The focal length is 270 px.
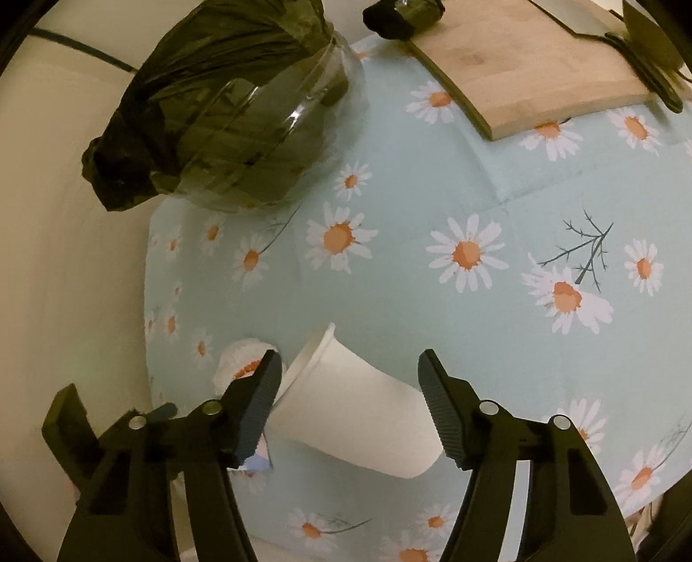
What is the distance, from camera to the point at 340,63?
0.171m

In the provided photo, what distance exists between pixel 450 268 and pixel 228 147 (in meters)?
0.170

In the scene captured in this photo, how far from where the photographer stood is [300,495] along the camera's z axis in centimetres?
19.4

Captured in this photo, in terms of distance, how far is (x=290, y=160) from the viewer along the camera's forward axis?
197 millimetres

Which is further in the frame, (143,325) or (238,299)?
(143,325)

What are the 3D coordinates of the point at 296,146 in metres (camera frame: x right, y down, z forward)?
(-0.038, -0.104, 0.190)

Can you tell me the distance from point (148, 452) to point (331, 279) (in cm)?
18.1

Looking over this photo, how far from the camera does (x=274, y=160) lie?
187 millimetres

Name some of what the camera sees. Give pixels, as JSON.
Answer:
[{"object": "cup", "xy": [360, 421]}, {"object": "cutting board", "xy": [532, 69]}, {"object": "bag-lined glass bowl", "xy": [258, 139]}]

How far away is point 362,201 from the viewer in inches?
8.48

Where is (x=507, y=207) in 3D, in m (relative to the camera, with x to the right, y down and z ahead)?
(0.111, -0.051, 0.157)

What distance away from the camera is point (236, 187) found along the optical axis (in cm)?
19.5

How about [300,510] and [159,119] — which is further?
[300,510]

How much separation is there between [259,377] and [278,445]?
174mm

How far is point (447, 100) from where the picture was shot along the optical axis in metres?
0.191

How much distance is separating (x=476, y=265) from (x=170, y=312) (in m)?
0.405

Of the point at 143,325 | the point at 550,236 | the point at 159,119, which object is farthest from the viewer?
the point at 143,325

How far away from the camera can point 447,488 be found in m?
0.140
